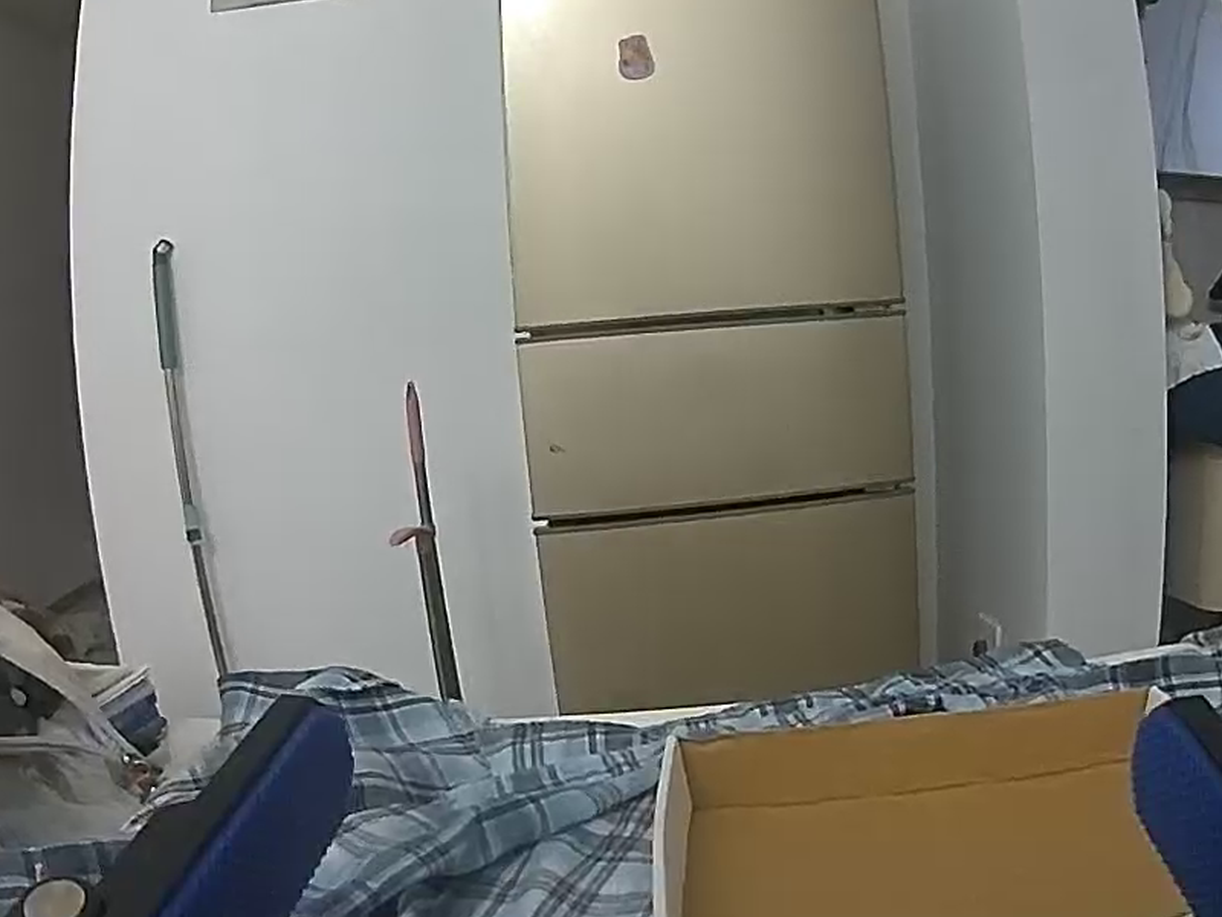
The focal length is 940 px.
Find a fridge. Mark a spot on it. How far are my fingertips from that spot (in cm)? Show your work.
Where the fingertips would meet: at (744, 673), depth ≈ 13.1 cm
Fridge: at (689, 29), depth ≈ 117.8 cm
Ahead = object depth - fingertip depth = 117.8 - 13.1 = 104.7 cm
Right of the fingertips ≈ -7.5 cm
Down from the fingertips ≈ -56.9 cm
Distance = √(ahead² + right² + down²) = √(104.7² + (-7.5)² + (-56.9)²) = 119.4 cm
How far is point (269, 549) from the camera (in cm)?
161.6
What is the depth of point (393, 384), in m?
1.64
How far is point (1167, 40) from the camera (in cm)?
207.1
